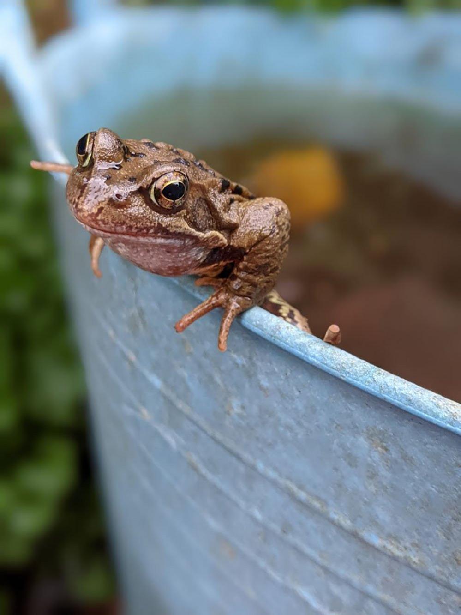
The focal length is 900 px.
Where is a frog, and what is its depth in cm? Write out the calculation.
Location: (181, 224)
Edges: (31, 162), (338, 329)
Span in pixels = sqrt((338 - 31)^2 + (329 - 162)^2) = 349 px
Physical span: about 4.8 cm
Distance from the camera = focal length * physical span / span in pixels = 900 * 4.8 / 349 = 12.4 cm
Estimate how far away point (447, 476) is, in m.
0.098
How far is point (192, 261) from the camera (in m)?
0.126
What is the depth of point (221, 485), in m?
0.126
